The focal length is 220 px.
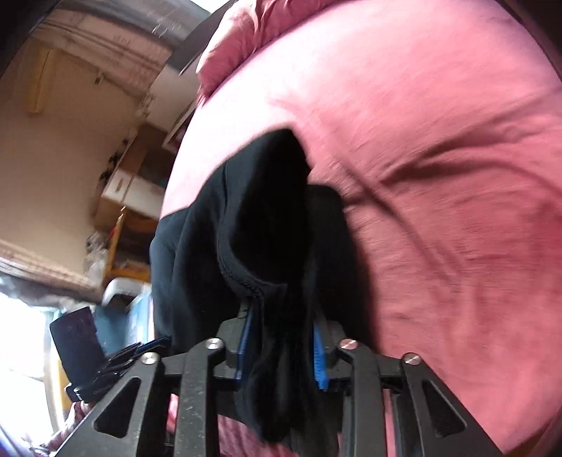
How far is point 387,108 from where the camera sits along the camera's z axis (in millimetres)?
172

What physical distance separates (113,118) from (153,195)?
1022 millimetres

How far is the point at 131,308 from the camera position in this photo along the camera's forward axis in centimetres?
105.5

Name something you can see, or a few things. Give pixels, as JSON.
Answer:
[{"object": "stitched hem", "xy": [246, 278]}]

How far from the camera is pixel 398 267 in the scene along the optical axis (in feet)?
0.43

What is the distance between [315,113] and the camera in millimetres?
243

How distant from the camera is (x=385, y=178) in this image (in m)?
0.16

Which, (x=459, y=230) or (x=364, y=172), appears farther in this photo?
(x=364, y=172)

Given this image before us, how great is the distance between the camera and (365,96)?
196 mm

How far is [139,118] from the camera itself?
1.42 m

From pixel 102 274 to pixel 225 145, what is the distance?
118.1 centimetres

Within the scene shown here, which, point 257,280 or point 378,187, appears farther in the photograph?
point 378,187

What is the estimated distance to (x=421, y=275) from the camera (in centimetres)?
12.1

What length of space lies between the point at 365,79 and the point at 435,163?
0.552 feet

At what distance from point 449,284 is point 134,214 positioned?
159.4 centimetres

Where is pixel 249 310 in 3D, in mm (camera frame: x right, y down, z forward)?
(-14, 32, 101)

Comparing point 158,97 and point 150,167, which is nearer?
point 158,97

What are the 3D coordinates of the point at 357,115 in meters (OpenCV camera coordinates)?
(0.087, -0.142, 0.195)
